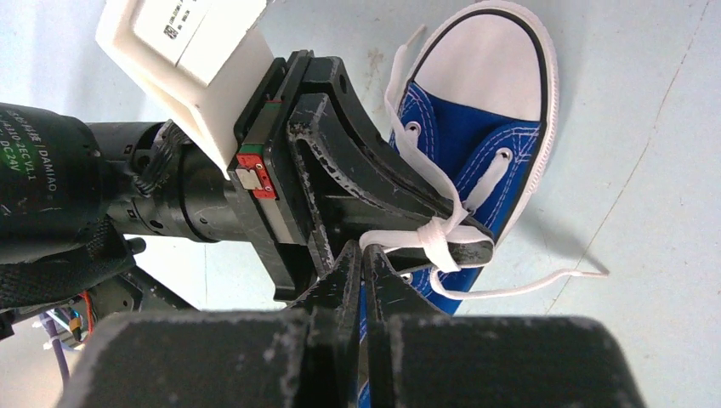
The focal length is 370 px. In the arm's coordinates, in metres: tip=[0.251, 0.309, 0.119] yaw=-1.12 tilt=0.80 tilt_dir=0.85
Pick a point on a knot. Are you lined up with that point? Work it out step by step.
Knot: at (431, 234)
Spot straight below the gripper: (424, 205)
Error right in the image ≈ 0.023 m
Error up in the image ≈ 0.002 m
Image right, in the arm's axes = (cos(yaw), sin(yaw)) = (cos(-1.12), sin(-1.12)) = (0.436, -0.900)
Image up, in the arm's axes = (-sin(yaw), cos(yaw)) = (0.900, 0.436)
Move = error right × image right + error up × image up = 0.023 × (0.436, -0.900) + 0.002 × (0.900, 0.436) = (0.012, -0.020) m
New position = tip + move = (0.251, 0.309) + (0.012, -0.020) = (0.263, 0.289) m
Distance to move = √(0.012² + (-0.020)²) = 0.023 m
Lined up (within 0.02 m)? 0.023 ≥ 0.02, so no
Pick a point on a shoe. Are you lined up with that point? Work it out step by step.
Shoe: at (472, 108)
Spot straight below the gripper: (424, 205)
Error right in the image ≈ 0.035 m
Error up in the image ≈ 0.060 m
Image right, in the arm's axes = (cos(yaw), sin(yaw)) = (cos(-1.12), sin(-1.12)) = (0.436, -0.900)
Image up, in the arm's axes = (-sin(yaw), cos(yaw)) = (0.900, 0.436)
Move = error right × image right + error up × image up = 0.035 × (0.436, -0.900) + 0.060 × (0.900, 0.436) = (0.069, -0.005) m
New position = tip + move = (0.251, 0.309) + (0.069, -0.005) = (0.320, 0.304) m
Distance to move = √(0.069² + (-0.005)²) = 0.069 m
Lined up (within 0.02 m)? 0.069 ≥ 0.02, so no
